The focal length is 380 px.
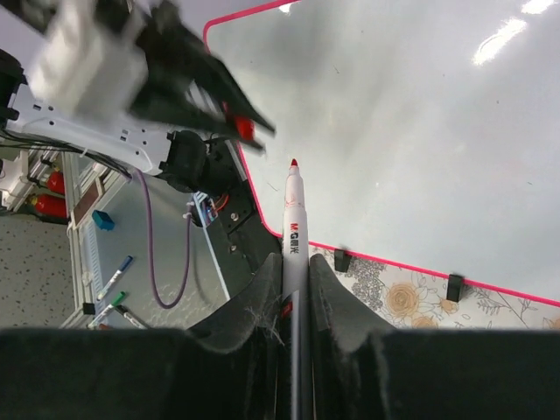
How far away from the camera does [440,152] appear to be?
1.117ft

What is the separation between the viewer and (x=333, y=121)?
0.405m

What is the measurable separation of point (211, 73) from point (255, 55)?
0.620 feet

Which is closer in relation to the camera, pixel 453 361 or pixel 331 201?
pixel 453 361

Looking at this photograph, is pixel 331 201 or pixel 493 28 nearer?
pixel 493 28

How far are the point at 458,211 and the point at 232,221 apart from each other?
0.403 metres

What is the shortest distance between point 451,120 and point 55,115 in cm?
46.8

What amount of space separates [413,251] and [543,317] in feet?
0.459

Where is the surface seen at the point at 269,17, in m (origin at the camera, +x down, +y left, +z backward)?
(-0.199, 0.010, -0.394)

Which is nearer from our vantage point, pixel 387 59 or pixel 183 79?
pixel 183 79

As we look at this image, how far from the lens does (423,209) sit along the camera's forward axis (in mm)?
380

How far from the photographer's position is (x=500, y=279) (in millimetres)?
357

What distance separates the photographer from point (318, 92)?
39.7cm

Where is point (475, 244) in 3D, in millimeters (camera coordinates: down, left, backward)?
(34, -191, -359)

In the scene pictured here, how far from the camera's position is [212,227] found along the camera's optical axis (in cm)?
70.4

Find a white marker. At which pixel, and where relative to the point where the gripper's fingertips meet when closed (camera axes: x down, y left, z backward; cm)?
[296,222], offset (-1.5, 0.0, -0.3)

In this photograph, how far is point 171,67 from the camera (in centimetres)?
23.0

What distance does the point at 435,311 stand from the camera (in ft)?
1.399
